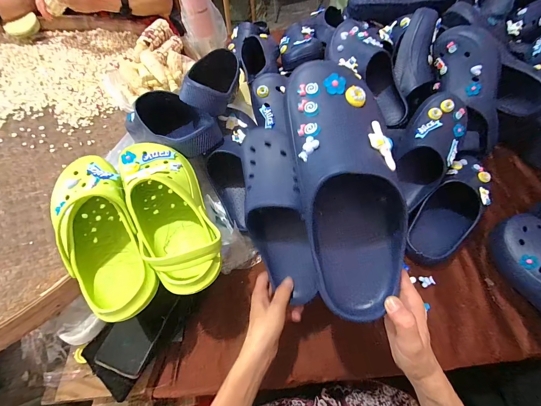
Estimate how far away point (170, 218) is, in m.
0.366
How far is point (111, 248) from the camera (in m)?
0.345
